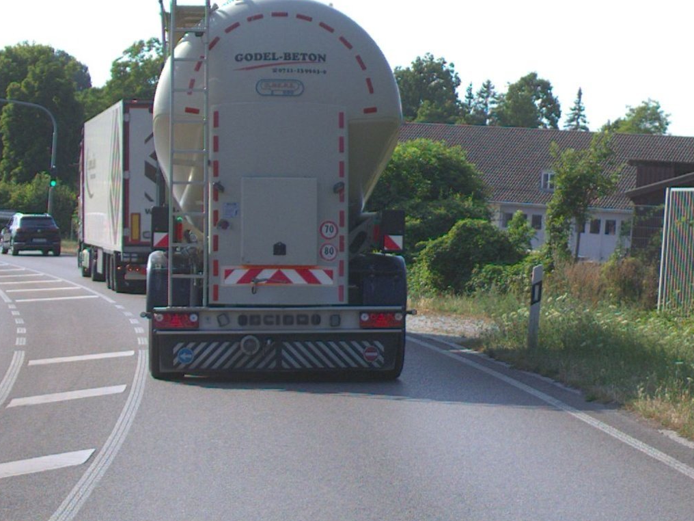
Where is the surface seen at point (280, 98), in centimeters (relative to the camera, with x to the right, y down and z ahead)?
(-64, -155, 2260)

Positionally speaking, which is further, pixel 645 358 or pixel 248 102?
pixel 645 358

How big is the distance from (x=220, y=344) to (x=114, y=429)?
487 centimetres

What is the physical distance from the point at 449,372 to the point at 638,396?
4515mm

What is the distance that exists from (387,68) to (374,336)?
2654mm

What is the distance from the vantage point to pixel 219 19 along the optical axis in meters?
23.8

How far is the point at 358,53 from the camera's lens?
22.8 metres

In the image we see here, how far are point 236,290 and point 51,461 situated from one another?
7.33 m

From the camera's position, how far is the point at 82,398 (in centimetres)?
2047

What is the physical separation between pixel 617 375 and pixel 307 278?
3.10m

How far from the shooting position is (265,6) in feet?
75.3

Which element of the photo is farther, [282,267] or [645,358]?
[645,358]

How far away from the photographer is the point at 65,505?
12.9 metres

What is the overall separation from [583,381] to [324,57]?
13.2 feet

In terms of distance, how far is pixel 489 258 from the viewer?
160ft

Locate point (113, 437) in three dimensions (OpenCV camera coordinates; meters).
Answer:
(-1.68, 1.26, 16.97)

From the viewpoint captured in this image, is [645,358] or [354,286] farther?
[645,358]

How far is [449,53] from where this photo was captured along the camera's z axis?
22952 millimetres

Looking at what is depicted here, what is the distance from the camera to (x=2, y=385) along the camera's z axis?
22227 millimetres

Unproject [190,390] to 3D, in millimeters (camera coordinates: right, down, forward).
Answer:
(-1431, 1190, 21584)

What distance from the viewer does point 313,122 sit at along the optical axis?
22.6m
